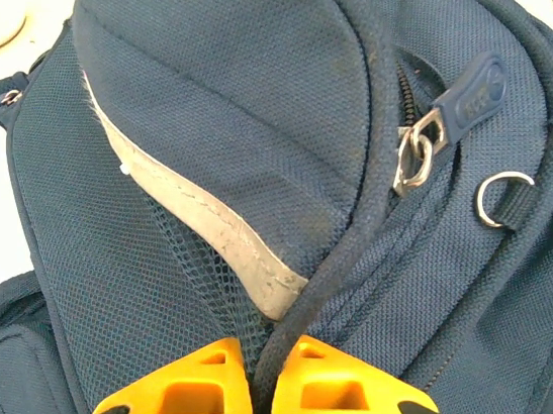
(1) How much distance separates the camera from the surface at <373, 191>?
Solution: 80mm
(2) From the camera's point of view, is the surface at <192, 157> or the surface at <114, 305> farther away?
Solution: the surface at <114, 305>
(3) Now determine: the surface at <231, 188> or the surface at <102, 228>, which is farther from the camera?
Solution: the surface at <102, 228>
(4) How far does the surface at <174, 76> lie from the point of view of this shot?
Solution: 96mm
(5) Check whether the distance from the camera to the surface at <23, 58> exceeds 250mm. Answer yes or no.
Solution: yes
